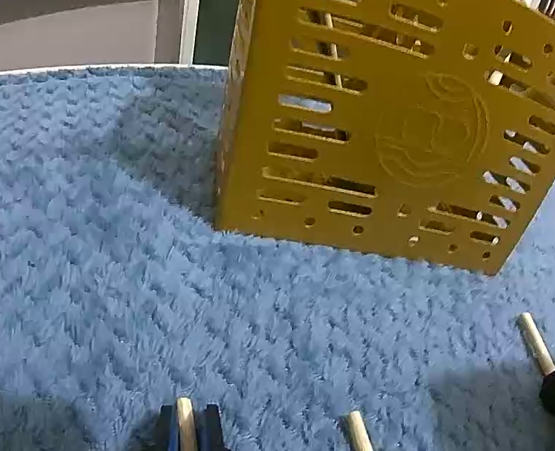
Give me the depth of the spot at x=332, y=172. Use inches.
Looks like 6.9 in.
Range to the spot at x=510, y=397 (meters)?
About 0.159 m from the camera.
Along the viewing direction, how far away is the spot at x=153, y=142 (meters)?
0.233 m, roughly.
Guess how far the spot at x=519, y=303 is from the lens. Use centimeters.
The spot at x=519, y=303 sits about 20.9 cm away.
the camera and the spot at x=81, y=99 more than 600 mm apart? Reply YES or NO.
NO.
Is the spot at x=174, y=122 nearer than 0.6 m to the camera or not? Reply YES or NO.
YES.
